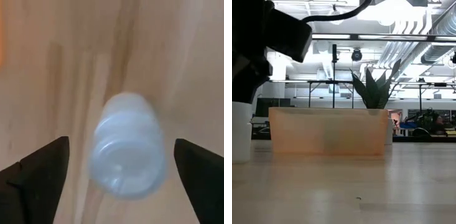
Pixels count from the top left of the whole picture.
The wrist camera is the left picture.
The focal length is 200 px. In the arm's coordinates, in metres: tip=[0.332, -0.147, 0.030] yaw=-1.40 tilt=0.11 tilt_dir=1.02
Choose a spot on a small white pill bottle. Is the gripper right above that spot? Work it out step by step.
Small white pill bottle: pixel (127, 149)
Spot straight below the gripper: (125, 148)
Error right in the image ≈ 0.000 m
Error up in the image ≈ 0.012 m
Image right, in the arm's axes = (cos(yaw), sin(yaw)) = (cos(-1.40), sin(-1.40)) = (0.170, -0.985)
Image up, in the arm's axes = (-sin(yaw), cos(yaw)) = (0.985, 0.170)
Move = error right × image right + error up × image up = 0.000 × (0.170, -0.985) + 0.012 × (0.985, 0.170) = (0.012, 0.002) m
Target = tip + move = (0.332, -0.147) + (0.012, 0.002) = (0.344, -0.145) m
Length of the move = √(0.012² + 0.002²) = 0.012 m
Lined up (within 0.02 m)? 0.012 < 0.02, so yes
